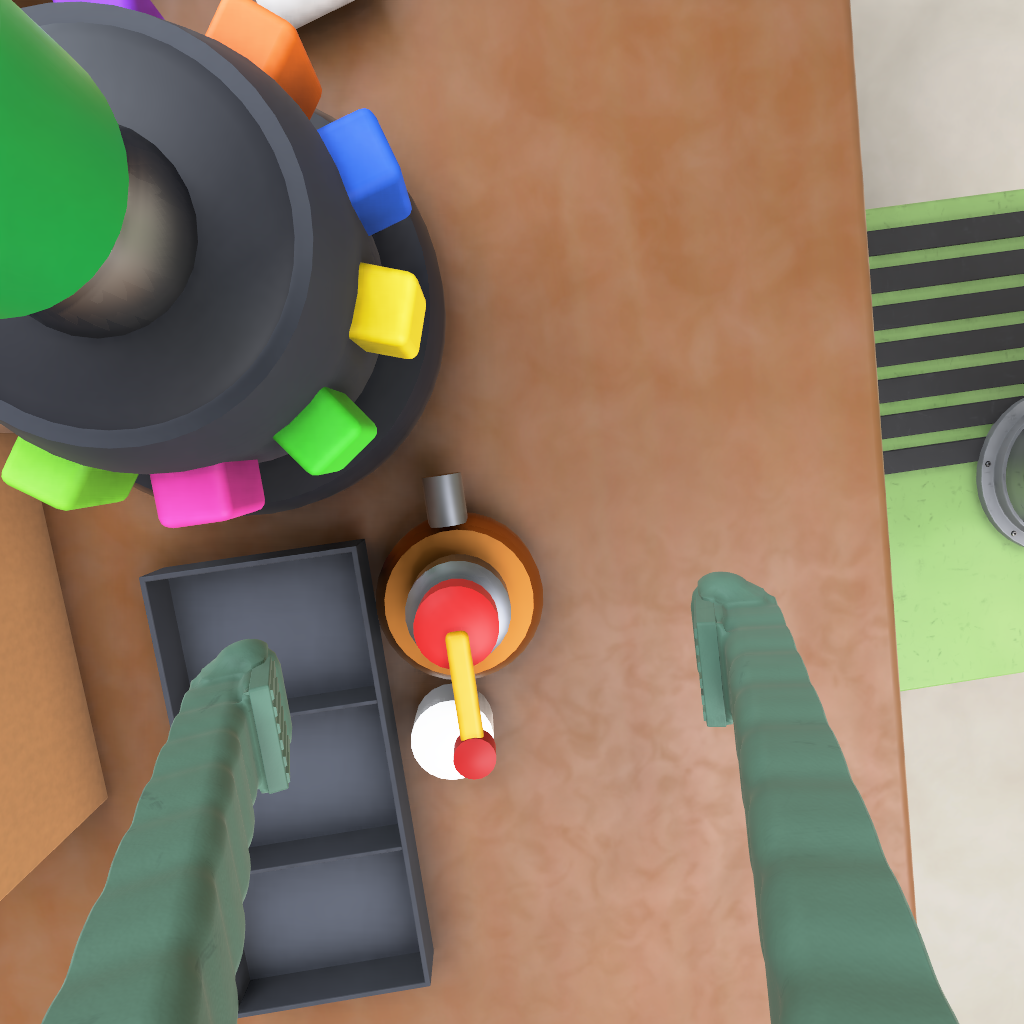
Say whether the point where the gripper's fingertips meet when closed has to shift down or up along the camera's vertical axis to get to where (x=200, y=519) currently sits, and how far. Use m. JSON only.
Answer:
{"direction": "up", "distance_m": 0.048}

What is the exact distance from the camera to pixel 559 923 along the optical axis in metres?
0.523

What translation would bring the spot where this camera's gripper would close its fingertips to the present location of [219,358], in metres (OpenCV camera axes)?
(-0.120, -0.119, 0.052)

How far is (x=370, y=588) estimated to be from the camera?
47.4cm

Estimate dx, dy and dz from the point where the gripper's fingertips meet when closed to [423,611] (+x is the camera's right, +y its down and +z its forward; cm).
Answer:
(-4.6, 0.7, 15.7)

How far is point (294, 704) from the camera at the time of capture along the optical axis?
472 millimetres

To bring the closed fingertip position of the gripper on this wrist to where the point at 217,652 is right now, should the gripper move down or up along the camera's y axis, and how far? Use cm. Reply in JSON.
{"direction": "down", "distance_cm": 5.3}

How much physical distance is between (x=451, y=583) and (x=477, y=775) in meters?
0.116

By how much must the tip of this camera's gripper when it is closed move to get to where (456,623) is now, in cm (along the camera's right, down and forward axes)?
(-2.6, 1.4, 15.6)

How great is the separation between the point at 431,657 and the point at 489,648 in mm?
35

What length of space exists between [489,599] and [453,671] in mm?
48

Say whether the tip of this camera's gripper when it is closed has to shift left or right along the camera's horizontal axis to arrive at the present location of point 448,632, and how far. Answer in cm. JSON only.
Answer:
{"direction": "left", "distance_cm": 3.1}

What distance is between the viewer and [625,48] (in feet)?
1.485

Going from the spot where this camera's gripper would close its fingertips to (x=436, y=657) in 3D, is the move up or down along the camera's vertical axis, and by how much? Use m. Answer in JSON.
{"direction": "down", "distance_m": 0.035}

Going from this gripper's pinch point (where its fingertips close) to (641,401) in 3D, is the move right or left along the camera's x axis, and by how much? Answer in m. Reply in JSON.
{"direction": "right", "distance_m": 0.104}

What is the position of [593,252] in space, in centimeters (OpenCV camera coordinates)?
(5.9, -18.8, 46.7)

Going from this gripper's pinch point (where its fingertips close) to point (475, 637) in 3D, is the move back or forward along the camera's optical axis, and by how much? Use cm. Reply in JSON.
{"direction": "forward", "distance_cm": 15.7}

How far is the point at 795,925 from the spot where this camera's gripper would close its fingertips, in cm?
15.5

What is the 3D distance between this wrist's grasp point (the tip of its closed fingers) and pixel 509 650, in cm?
23.2

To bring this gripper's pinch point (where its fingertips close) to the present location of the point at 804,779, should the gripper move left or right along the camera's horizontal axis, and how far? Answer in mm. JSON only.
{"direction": "right", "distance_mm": 57}
